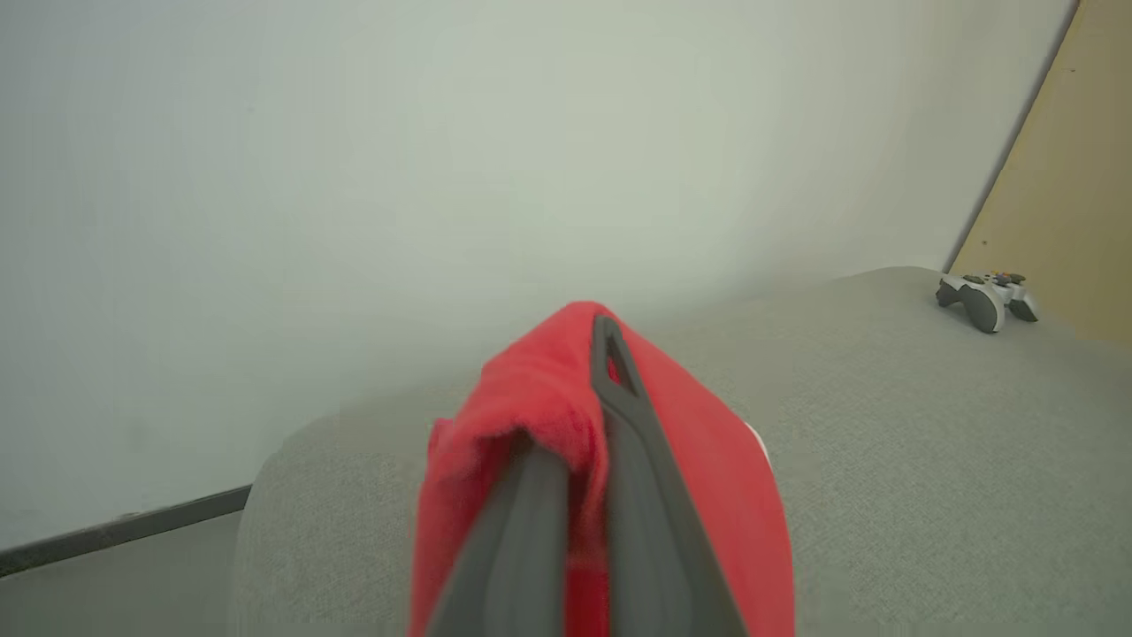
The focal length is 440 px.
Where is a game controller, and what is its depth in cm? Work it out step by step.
Position in the image: (988, 293)
Edge pixels: (940, 305), (1033, 300)
Apparent size = √((1033 − 940)² + (305 − 300)²) = 93 px
Actual size ≈ 11.5 cm
Depth = focal length × actual size ÷ apparent size = 440 × 11.5 ÷ 93 = 54.4 cm
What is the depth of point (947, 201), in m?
0.956
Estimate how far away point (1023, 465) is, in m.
0.380
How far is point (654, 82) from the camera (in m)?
0.574
